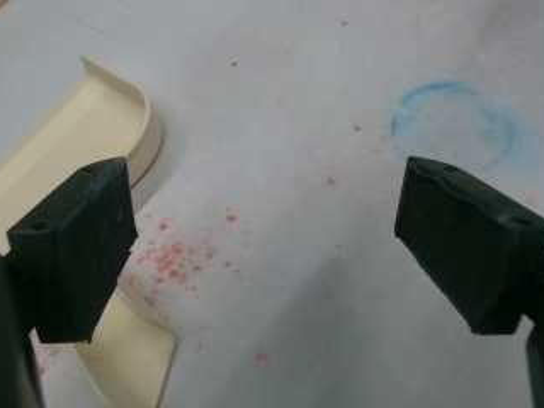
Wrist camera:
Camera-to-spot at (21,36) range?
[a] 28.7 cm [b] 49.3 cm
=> a
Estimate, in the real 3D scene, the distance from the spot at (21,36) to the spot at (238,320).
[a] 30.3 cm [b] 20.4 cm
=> a
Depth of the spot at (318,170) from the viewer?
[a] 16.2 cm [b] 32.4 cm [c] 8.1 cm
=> a
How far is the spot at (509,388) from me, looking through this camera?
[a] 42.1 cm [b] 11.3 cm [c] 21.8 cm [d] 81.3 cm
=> b
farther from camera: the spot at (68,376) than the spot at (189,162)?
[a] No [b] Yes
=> a
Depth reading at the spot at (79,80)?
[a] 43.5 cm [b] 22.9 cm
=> b
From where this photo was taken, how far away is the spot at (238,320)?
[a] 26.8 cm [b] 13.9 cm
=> b
